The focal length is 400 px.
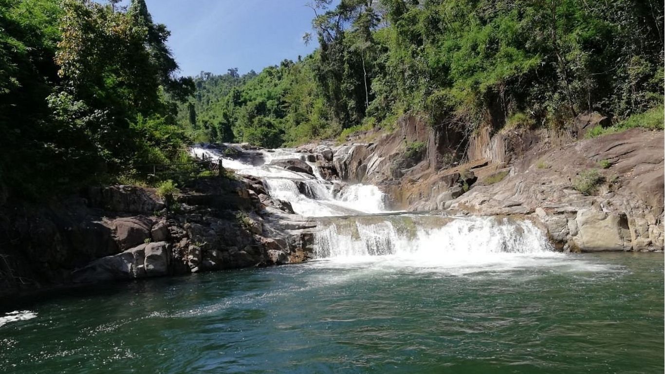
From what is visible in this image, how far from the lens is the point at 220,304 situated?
851 centimetres

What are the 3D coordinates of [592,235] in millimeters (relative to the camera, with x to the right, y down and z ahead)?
(8644, 1628, 13438)

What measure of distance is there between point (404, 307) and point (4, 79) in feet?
36.5

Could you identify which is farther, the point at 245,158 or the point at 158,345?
the point at 245,158

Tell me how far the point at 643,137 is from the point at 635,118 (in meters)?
1.58

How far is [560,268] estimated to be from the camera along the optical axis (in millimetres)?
10547

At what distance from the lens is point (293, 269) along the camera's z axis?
12695 millimetres

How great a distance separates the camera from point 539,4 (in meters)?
20.3

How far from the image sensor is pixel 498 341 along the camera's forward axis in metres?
5.54

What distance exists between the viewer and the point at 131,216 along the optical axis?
12789mm

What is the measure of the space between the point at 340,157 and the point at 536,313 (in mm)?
25291

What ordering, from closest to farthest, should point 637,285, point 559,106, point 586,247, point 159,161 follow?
point 637,285
point 586,247
point 159,161
point 559,106

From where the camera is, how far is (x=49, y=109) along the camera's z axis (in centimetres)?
1312

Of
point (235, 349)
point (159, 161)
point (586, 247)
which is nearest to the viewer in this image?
point (235, 349)

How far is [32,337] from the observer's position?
6750 millimetres

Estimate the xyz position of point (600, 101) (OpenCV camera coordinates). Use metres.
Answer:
(12.44, -3.96, 18.73)

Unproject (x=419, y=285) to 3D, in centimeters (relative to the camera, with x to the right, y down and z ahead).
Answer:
(199, 224, 918)

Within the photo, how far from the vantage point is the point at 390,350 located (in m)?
5.41

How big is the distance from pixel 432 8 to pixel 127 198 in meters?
23.9

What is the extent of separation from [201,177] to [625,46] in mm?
19378

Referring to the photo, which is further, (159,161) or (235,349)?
(159,161)

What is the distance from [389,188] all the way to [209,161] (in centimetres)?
1083

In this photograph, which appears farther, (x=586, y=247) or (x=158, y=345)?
(x=586, y=247)
